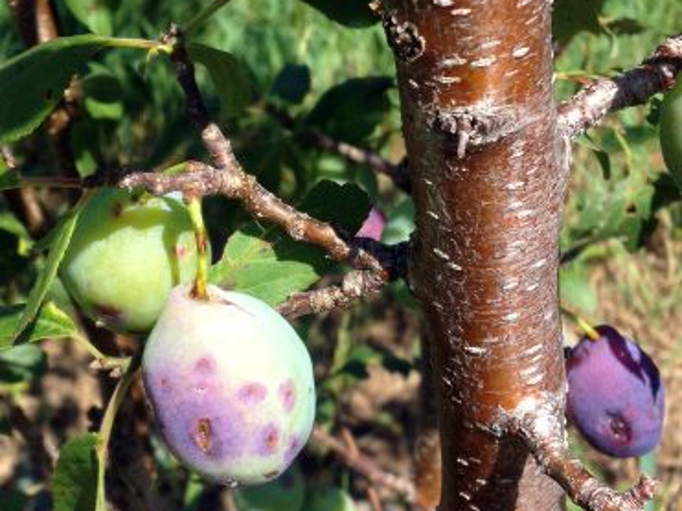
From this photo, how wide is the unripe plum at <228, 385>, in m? 0.033 meters.
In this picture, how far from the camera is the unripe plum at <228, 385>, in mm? 373 millimeters.
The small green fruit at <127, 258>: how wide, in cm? 3.0 centimeters.
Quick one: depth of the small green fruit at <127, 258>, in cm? 39.7 centimeters.
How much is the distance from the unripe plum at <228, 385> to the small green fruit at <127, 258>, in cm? 4.3 centimeters.
